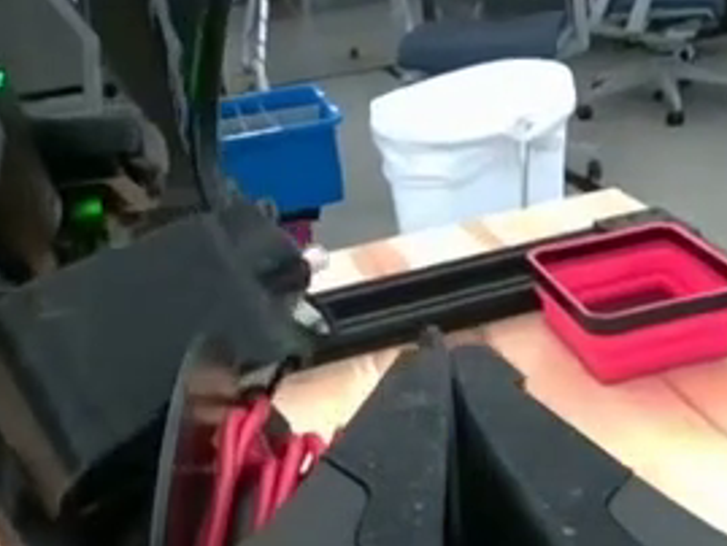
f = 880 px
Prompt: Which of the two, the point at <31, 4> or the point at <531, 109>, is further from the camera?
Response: the point at <531, 109>

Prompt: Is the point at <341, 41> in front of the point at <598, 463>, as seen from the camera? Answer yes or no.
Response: no

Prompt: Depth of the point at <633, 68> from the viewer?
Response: 12.4 ft

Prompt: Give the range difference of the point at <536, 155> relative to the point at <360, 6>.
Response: -11.2 ft

